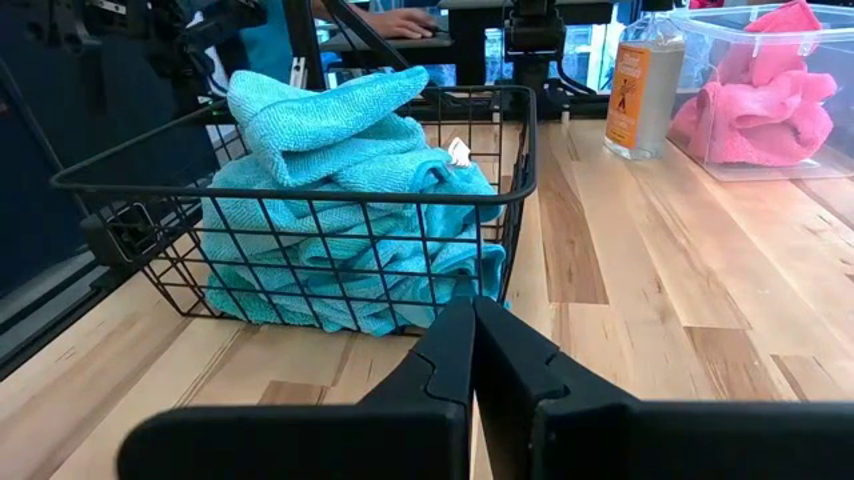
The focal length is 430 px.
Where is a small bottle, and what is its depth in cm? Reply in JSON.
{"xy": [650, 52], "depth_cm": 47.4}
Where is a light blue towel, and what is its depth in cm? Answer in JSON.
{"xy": [330, 140], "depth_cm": 23.8}
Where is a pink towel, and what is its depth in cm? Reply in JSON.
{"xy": [754, 120], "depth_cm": 45.4}
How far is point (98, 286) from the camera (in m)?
0.370
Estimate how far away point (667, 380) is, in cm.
25.7
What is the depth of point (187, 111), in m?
0.794
